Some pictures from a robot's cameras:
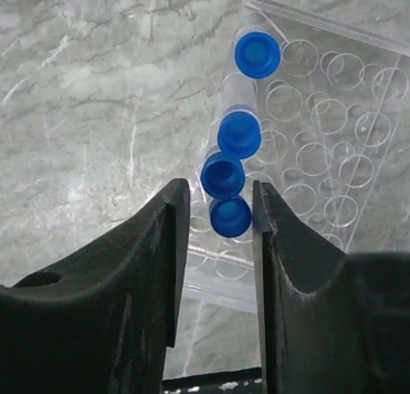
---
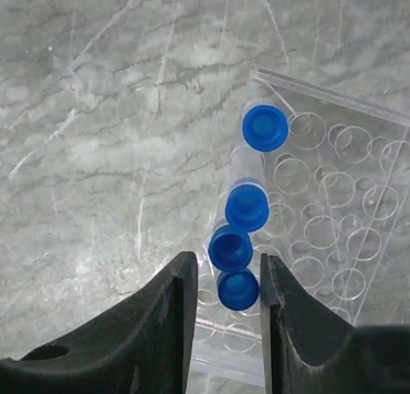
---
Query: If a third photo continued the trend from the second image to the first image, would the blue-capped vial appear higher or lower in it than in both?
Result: higher
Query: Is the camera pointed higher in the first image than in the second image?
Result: no
